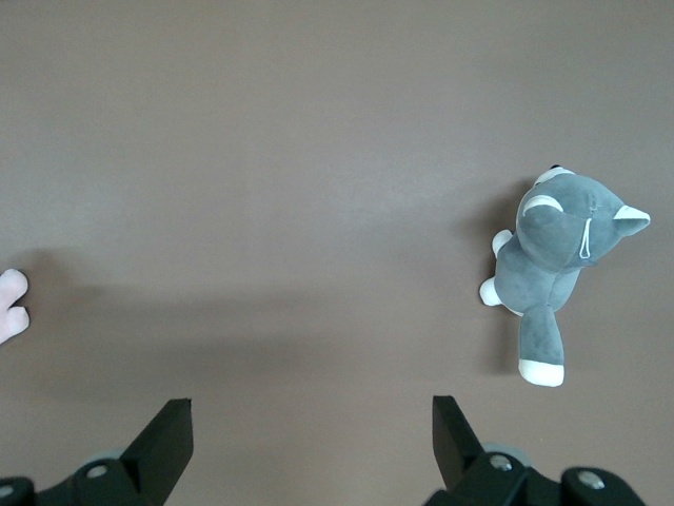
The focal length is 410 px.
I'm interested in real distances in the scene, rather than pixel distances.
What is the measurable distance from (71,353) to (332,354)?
39.4 centimetres

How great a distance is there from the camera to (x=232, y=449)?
0.62 meters

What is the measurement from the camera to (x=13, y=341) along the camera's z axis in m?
0.61

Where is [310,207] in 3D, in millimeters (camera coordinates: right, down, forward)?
(-43, -69, 598)

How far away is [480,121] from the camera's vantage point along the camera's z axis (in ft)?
1.94

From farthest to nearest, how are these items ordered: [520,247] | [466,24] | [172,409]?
[466,24], [520,247], [172,409]

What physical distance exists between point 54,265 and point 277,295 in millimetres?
335

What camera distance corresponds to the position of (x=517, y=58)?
587mm

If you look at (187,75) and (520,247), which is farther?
(187,75)

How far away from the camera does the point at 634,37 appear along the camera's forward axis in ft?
1.92

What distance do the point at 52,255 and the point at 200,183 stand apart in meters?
0.25

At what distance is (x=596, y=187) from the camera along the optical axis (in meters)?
0.46

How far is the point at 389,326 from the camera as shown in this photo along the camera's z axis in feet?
2.00

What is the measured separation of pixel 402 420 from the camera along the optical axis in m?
0.62

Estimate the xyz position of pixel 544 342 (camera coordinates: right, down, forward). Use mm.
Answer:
(254, 108, 502)

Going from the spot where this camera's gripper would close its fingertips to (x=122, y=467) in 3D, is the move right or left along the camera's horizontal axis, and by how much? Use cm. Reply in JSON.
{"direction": "left", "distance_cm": 4.7}

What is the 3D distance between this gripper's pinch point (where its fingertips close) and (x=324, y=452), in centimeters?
51.8

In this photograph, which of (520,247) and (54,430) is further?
(54,430)

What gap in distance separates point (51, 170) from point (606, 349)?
2.851 feet

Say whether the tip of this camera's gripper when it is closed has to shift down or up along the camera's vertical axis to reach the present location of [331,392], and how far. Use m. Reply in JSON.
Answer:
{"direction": "down", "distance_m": 0.149}

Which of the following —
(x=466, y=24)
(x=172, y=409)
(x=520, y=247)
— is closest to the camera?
(x=172, y=409)

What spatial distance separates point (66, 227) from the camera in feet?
1.96

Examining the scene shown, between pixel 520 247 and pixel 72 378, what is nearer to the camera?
pixel 520 247

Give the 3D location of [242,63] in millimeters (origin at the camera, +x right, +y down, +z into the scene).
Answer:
(-140, -276, 585)

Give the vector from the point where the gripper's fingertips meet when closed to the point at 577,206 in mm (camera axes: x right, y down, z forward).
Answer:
(277, -114, 288)

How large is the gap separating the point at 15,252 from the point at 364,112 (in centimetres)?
55.6

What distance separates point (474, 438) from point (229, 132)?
1.849ft
